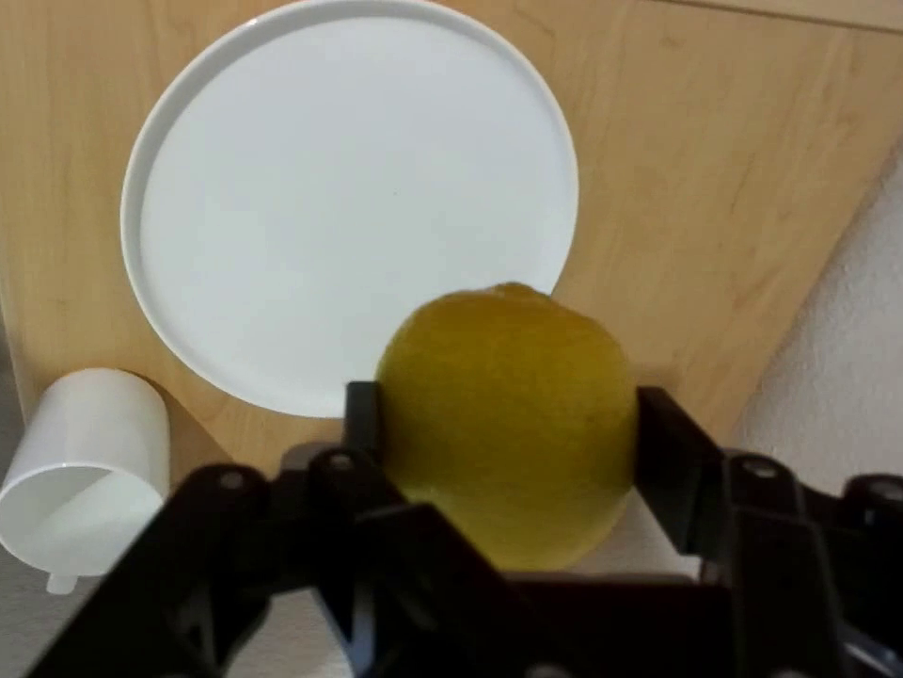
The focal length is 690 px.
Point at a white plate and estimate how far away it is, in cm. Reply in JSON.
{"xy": [348, 188], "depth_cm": 39.2}
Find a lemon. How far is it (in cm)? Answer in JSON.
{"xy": [508, 415], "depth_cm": 14.4}
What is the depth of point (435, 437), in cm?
14.6
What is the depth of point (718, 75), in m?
0.403
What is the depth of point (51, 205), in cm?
37.2
